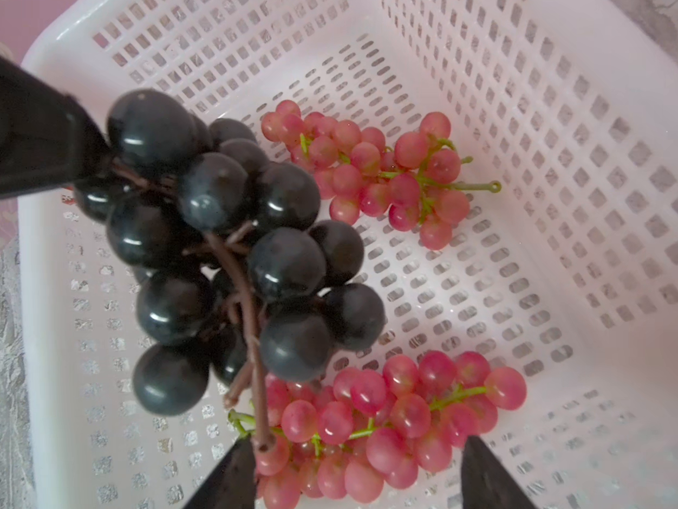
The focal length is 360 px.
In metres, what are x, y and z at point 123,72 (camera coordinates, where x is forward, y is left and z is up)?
(0.262, 0.152, 0.120)

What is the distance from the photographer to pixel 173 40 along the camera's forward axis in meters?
0.259

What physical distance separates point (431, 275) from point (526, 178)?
2.81 inches

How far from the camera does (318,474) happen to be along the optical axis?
0.183 meters

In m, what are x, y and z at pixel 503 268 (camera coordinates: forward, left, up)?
(0.206, -0.095, -0.007)

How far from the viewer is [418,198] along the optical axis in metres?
0.200

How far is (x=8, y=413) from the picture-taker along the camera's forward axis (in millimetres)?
316

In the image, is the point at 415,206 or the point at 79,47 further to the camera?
the point at 79,47

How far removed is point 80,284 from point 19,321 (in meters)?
0.217

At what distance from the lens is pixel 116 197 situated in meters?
0.094

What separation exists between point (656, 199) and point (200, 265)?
0.488 feet

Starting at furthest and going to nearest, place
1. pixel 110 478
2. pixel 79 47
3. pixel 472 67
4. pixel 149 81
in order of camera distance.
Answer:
pixel 149 81 → pixel 79 47 → pixel 472 67 → pixel 110 478

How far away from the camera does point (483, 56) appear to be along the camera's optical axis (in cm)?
18.1

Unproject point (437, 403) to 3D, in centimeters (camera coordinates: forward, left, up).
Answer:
(17.7, -4.8, -6.8)

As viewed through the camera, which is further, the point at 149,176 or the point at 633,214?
the point at 633,214

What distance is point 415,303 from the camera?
21.6cm

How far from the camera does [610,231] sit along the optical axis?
14.6 cm

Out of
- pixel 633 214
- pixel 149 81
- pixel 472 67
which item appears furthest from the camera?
pixel 149 81

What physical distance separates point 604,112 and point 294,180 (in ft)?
0.383

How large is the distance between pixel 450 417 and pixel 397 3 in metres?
0.245

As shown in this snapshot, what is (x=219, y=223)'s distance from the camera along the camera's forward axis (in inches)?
3.40

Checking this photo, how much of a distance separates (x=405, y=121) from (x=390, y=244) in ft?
0.275

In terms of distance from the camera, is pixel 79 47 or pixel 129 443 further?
pixel 79 47
